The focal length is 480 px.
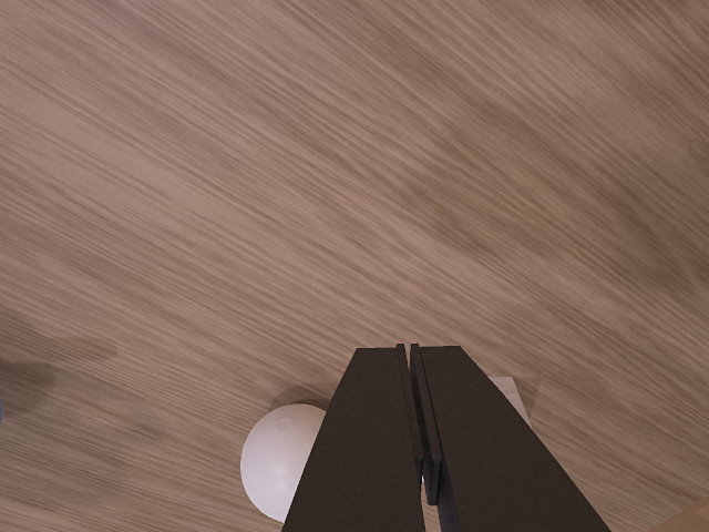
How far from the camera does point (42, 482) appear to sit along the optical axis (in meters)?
0.226

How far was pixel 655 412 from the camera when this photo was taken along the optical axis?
0.666 feet

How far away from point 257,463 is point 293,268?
7.0 centimetres

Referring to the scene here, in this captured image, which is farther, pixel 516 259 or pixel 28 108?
pixel 516 259

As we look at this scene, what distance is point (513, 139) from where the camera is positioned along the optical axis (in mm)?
143

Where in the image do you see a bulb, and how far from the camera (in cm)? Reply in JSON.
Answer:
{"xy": [278, 457], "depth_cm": 16.7}

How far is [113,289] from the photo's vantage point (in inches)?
6.71

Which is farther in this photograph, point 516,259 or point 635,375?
point 635,375

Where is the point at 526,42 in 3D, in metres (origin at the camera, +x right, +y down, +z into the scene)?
(0.046, -0.060, 0.130)

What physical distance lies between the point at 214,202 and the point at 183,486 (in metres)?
0.149

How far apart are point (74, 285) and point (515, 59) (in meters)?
0.160

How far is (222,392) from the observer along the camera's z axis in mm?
197

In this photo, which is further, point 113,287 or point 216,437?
point 216,437

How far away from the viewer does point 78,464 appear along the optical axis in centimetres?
22.0

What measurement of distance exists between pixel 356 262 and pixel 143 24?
92mm

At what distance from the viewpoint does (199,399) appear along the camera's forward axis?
0.199 m

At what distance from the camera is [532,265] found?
166 millimetres

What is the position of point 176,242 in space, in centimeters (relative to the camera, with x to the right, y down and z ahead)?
(-5.9, -0.8, 16.1)
